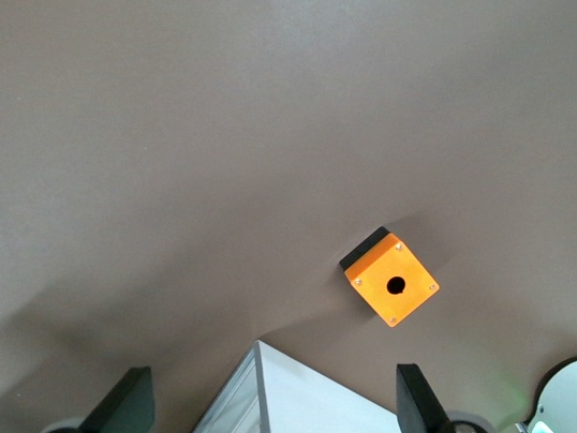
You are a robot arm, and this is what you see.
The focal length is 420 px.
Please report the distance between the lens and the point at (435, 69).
45.8 centimetres.

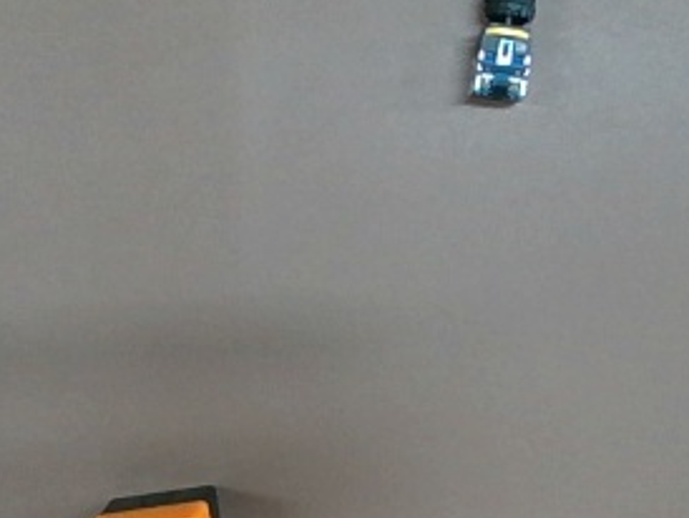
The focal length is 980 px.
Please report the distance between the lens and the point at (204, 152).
60.6 centimetres.

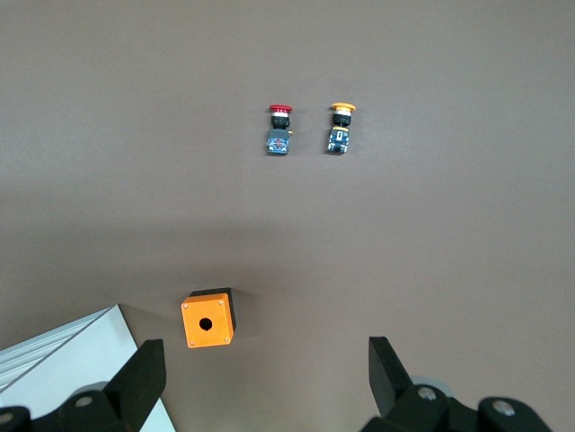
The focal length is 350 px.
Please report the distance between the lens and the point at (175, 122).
59.2 centimetres.

